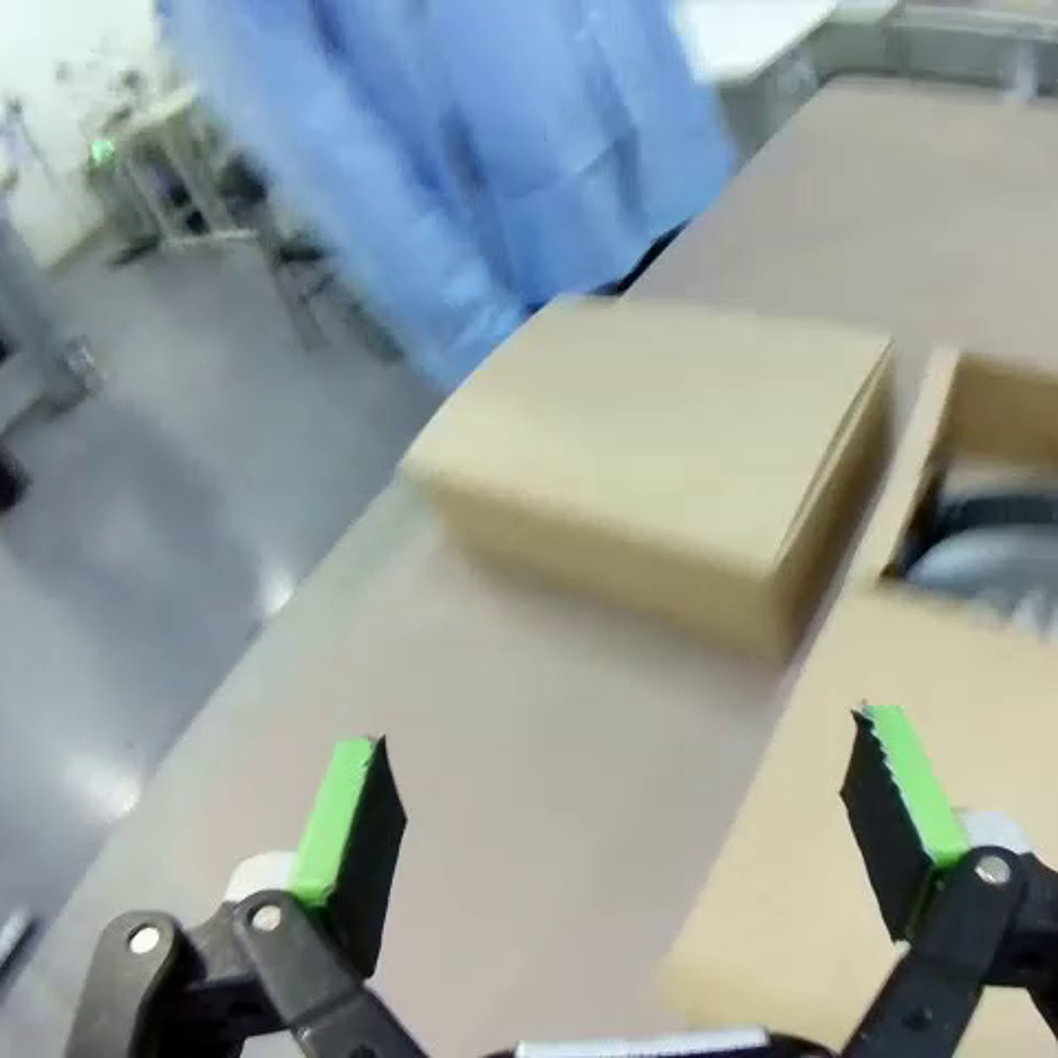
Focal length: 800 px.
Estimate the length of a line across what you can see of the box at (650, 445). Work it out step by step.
Actual size: about 18.7 cm
Edges: (596, 593), (700, 310)
Size in the image = sqrt((700 - 596)^2 + (593 - 310)^2) = 302 px
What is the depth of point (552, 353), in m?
0.493
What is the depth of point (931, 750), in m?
0.262
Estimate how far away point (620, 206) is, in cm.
71.0
